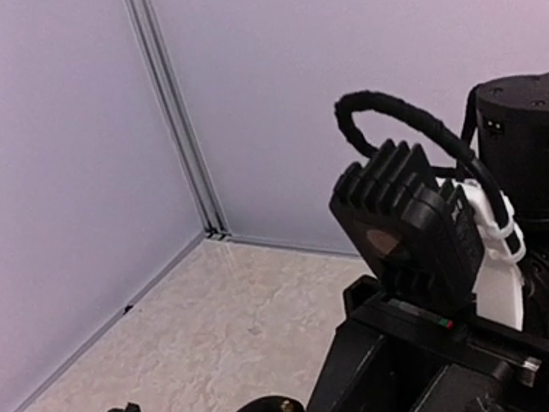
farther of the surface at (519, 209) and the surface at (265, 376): surface at (265, 376)
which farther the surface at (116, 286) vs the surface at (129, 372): surface at (116, 286)
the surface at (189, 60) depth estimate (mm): 832
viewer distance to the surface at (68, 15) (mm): 711
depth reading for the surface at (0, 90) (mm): 632
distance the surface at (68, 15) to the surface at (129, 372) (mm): 535
